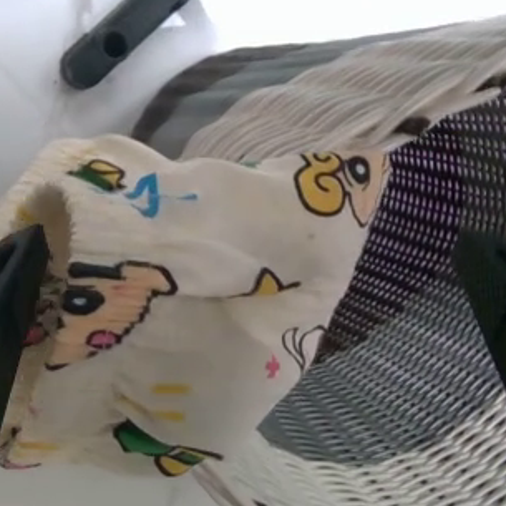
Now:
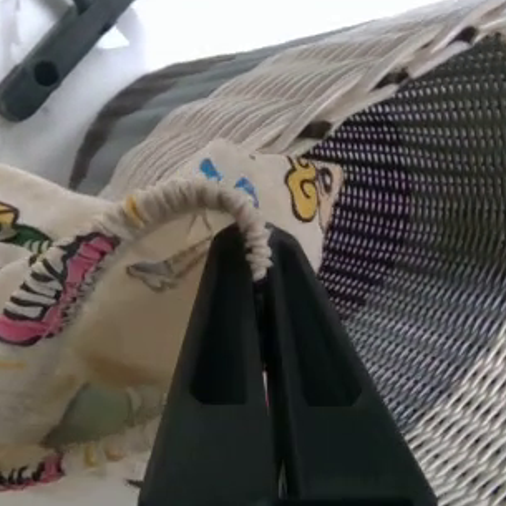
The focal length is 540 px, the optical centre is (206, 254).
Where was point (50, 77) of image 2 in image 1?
[118, 48]
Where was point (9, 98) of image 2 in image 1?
[75, 65]
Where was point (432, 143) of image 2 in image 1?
[493, 156]
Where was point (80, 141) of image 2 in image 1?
[139, 115]
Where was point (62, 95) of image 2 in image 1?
[126, 68]
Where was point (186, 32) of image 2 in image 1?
[256, 17]
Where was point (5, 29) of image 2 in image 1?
out of view
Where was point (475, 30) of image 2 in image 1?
out of view
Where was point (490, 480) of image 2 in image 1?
out of view
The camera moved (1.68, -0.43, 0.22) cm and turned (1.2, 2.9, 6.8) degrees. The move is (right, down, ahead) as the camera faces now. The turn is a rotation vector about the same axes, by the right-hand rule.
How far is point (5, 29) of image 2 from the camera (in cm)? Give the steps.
In image 1: out of view, so can't triangulate
Depth by eye ≈ 50.4 cm
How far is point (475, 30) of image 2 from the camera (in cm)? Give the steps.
In image 1: out of view, so can't triangulate
Depth by eye ≈ 19.0 cm
